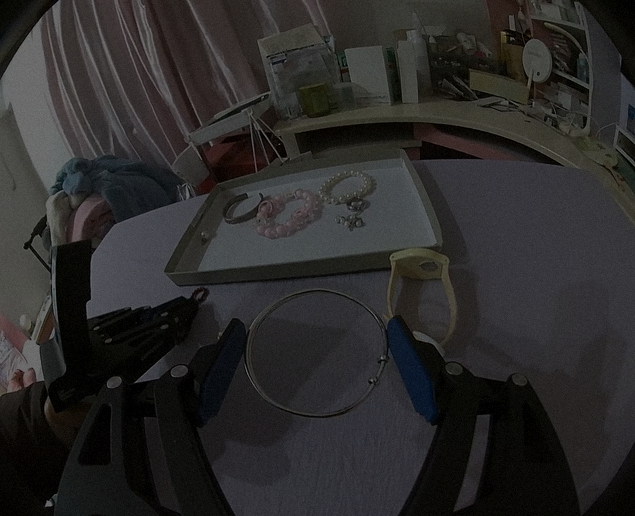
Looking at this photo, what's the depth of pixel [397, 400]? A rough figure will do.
14 cm
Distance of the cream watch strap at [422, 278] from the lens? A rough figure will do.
19 cm
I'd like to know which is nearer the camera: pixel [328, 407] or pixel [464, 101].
pixel [328, 407]
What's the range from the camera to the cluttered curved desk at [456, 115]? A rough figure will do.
47 cm
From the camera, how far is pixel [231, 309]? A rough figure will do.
23 cm
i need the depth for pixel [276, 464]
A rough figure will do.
12 cm
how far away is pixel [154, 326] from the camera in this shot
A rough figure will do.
16 cm
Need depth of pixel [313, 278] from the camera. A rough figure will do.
23 cm
